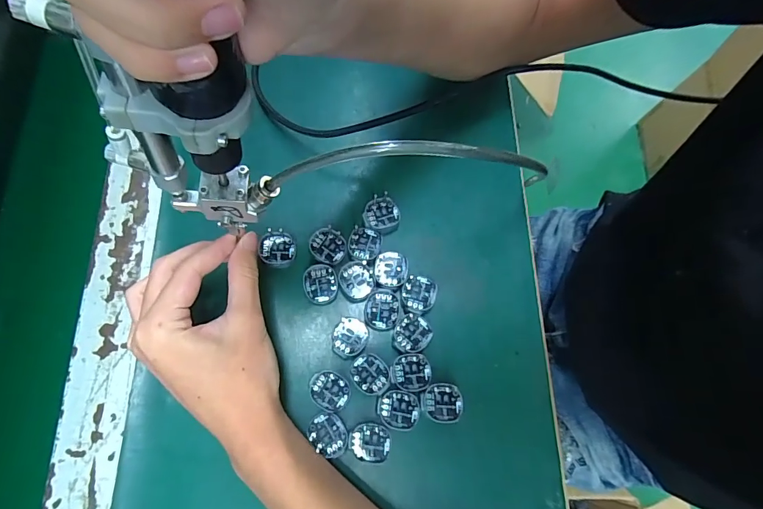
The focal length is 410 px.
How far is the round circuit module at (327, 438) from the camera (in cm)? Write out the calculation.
Edge pixels: (328, 412), (328, 459)
Real span ≈ 3.1 cm
Span in pixels = 459 − 412 = 47 px
Distance from the camera = focal length × real span ÷ span in pixels = 410 × 3.1 ÷ 47 = 27.0 cm
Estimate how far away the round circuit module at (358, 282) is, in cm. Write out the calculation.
Edge pixels: (356, 261), (356, 302)
Real span ≈ 3.1 cm
Span in pixels = 302 − 261 = 41 px
Distance from the camera = focal length × real span ÷ span in pixels = 410 × 3.1 ÷ 41 = 31.0 cm
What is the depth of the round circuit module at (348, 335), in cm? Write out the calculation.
Edge pixels: (349, 317), (349, 358)
Real span ≈ 2.9 cm
Span in pixels = 358 − 317 = 41 px
Distance from the camera = focal length × real span ÷ span in pixels = 410 × 2.9 ÷ 41 = 29.0 cm
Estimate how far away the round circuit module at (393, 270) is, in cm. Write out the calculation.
Edge pixels: (391, 251), (391, 289)
Real span ≈ 2.8 cm
Span in pixels = 289 − 251 = 38 px
Distance from the camera = focal length × real span ÷ span in pixels = 410 × 2.8 ÷ 38 = 30.2 cm
